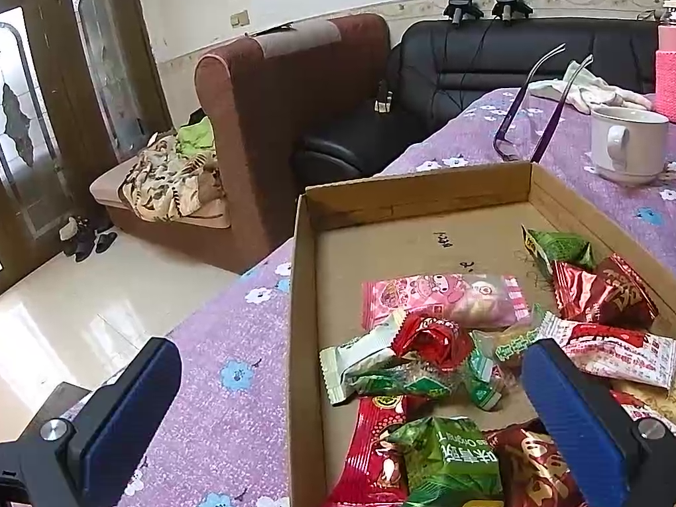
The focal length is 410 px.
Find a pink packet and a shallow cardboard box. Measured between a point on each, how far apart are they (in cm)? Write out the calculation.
Pink packet: pixel (441, 298), depth ≈ 22.0 cm
Shallow cardboard box: pixel (414, 192), depth ≈ 33.8 cm
Offset across the image ≈ 6.7 cm
Depth offset = 33.8 - 22.0 = 11.8 cm
Distance = sqrt(offset across the image^2 + depth offset^2) = sqrt(6.7^2 + 11.8^2) = 13.6 cm
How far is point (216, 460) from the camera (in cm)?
16.9
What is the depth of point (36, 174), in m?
2.168
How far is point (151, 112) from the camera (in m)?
2.944
